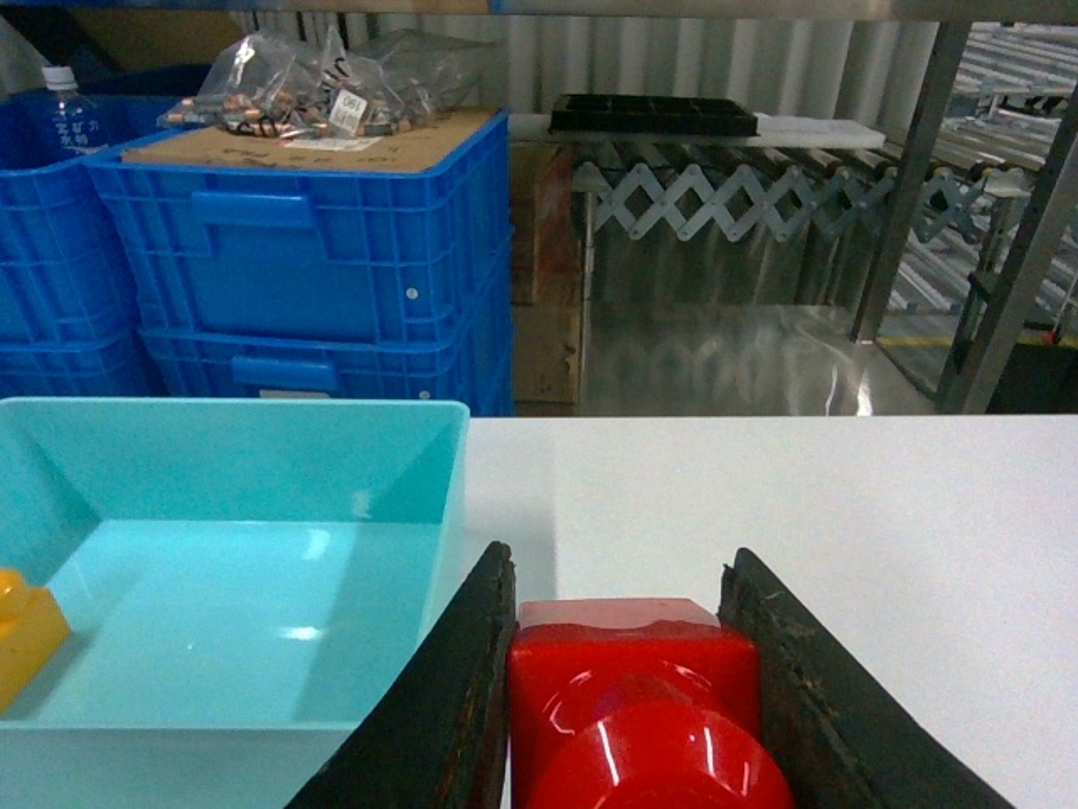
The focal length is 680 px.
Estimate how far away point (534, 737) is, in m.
0.075
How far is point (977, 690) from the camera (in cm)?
39.8
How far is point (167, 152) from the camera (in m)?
0.621
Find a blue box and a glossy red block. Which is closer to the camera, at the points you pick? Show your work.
Blue box: at (339, 257), depth ≈ 59.7 cm
Glossy red block: at (634, 691), depth ≈ 7.7 cm
Depths: 7.7 < 59.7
Closer to the camera: glossy red block
